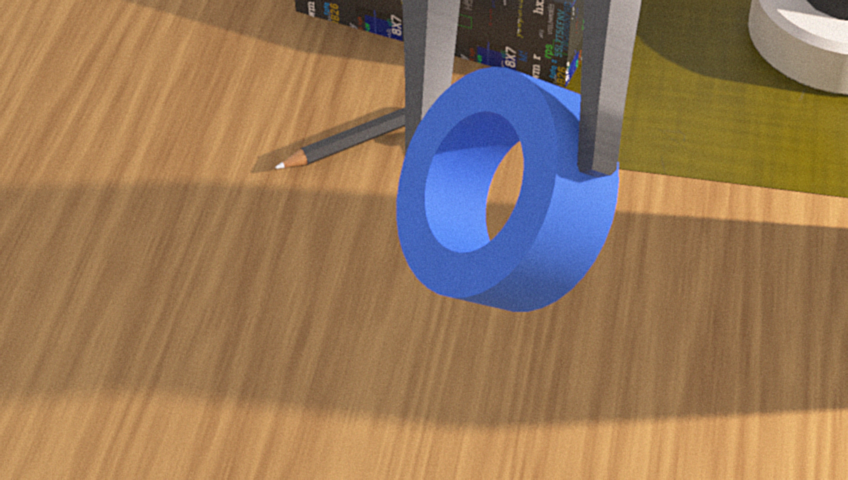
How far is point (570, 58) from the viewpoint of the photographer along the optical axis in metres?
0.839

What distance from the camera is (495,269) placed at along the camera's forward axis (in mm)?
334

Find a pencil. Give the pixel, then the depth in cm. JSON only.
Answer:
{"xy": [346, 139], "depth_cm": 81.2}

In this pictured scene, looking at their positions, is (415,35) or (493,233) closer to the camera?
(415,35)

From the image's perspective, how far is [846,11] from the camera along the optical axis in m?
0.826

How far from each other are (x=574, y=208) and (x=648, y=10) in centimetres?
58.5

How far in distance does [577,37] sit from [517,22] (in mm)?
35

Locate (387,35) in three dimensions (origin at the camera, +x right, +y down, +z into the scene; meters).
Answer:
(-0.020, -0.115, 0.877)

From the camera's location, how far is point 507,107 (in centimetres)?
34.1

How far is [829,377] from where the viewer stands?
714 millimetres

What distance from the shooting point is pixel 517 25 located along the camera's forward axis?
831 millimetres

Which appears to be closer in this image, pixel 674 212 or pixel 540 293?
pixel 540 293

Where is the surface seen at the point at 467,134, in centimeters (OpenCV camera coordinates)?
(1.0, -2.4, 35.8)

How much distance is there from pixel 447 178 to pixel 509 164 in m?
0.451

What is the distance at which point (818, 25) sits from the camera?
0.828 metres

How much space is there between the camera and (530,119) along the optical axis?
33.5cm

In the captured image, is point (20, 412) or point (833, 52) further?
point (833, 52)

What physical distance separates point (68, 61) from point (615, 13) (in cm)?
59.0
